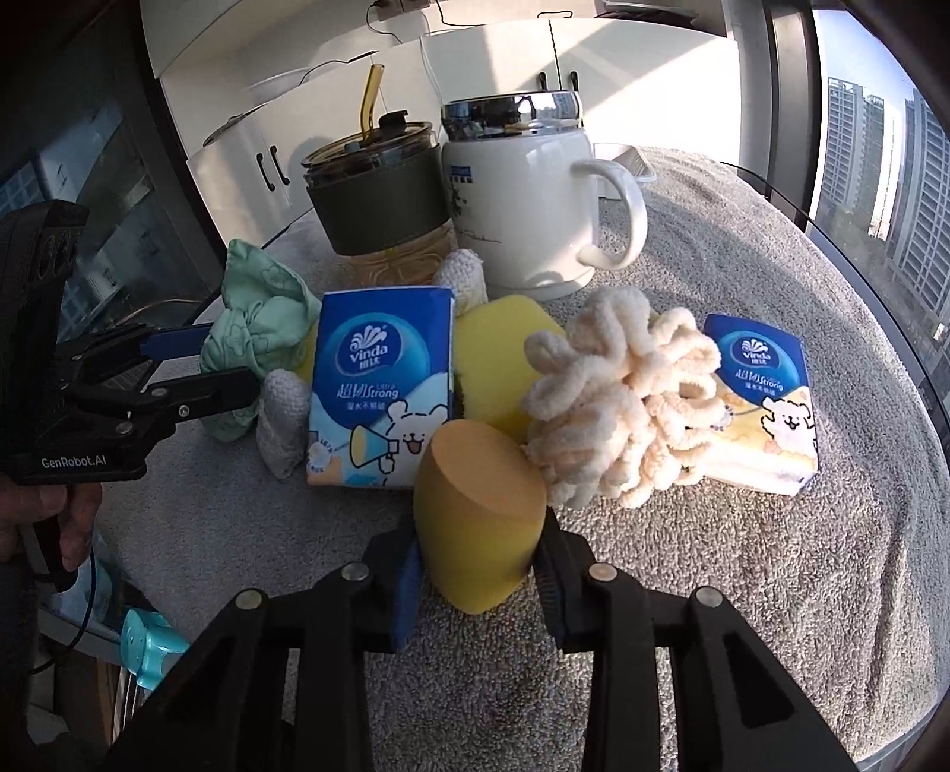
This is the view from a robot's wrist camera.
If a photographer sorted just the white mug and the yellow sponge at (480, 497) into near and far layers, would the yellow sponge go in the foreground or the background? the foreground
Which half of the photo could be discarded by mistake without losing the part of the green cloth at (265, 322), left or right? right
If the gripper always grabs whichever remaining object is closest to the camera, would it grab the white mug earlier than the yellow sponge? no
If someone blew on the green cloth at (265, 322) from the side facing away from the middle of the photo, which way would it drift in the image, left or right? right
